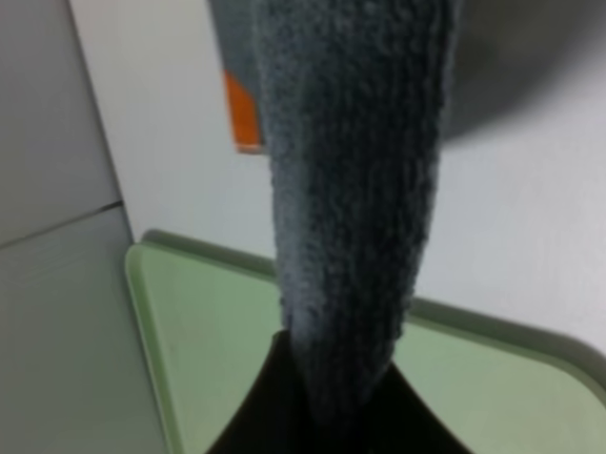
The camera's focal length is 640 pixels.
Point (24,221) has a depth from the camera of 45.3 centimeters.
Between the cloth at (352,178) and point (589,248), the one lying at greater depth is point (589,248).
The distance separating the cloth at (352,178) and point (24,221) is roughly 41.7 centimeters.
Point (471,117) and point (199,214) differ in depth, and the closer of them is point (471,117).
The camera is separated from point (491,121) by 26.9 centimeters.
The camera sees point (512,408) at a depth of 31.5 centimeters.
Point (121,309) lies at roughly 53.2 centimeters from the camera.
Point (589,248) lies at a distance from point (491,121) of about 6.5 centimeters.
